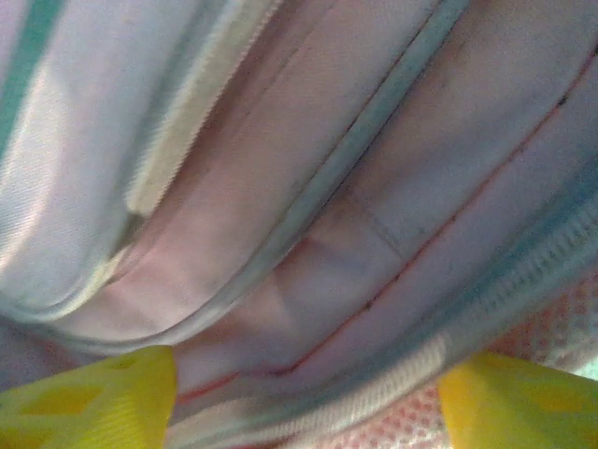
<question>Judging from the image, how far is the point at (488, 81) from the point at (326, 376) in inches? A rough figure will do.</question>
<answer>3 inches.</answer>
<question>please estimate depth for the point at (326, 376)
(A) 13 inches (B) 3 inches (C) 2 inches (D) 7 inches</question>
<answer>(B) 3 inches</answer>
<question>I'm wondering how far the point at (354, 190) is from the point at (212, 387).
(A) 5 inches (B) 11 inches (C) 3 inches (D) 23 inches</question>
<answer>(C) 3 inches</answer>
